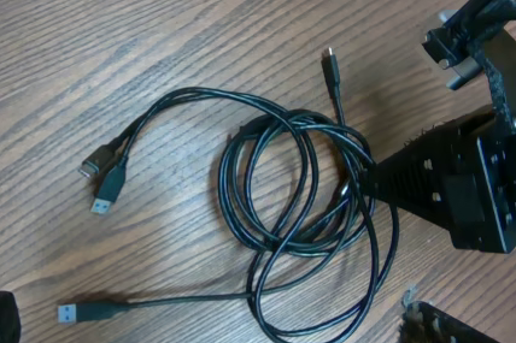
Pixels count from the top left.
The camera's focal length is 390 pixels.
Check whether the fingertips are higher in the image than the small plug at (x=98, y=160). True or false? false
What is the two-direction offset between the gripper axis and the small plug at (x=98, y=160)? 0.09m to the left, then 0.04m down
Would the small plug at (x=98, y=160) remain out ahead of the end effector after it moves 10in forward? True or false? false
